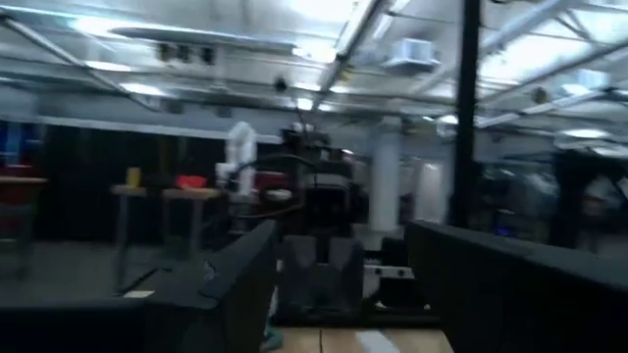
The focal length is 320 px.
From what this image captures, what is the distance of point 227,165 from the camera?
102.26 inches

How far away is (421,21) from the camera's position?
3613 millimetres

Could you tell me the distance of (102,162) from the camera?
4279mm

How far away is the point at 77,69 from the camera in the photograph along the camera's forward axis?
14.687 feet

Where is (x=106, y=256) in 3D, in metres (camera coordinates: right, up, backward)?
(-2.499, -0.919, -3.753)

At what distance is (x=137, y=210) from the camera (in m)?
3.629

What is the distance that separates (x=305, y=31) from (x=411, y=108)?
2.466 meters

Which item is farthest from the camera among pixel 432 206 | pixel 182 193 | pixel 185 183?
pixel 432 206

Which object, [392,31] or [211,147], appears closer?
[392,31]

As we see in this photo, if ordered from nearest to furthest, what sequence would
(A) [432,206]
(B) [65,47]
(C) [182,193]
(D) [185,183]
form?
(C) [182,193] < (D) [185,183] < (B) [65,47] < (A) [432,206]

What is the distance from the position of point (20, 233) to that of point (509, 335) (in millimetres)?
4509

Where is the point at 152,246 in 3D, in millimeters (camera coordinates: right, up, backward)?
(-1876, -772, -3626)

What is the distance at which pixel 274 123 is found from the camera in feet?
17.162

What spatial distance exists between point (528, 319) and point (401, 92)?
5371 millimetres

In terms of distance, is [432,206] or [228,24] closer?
[228,24]

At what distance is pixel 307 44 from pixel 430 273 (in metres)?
4.408

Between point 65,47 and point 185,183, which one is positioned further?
point 65,47

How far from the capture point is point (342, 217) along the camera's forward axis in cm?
32.2

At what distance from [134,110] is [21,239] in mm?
2237

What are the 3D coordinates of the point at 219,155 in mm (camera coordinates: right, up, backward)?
(-1420, 352, -4664)

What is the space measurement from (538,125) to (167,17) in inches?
222.90

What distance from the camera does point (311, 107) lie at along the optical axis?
5.387m

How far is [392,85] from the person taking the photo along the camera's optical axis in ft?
16.342
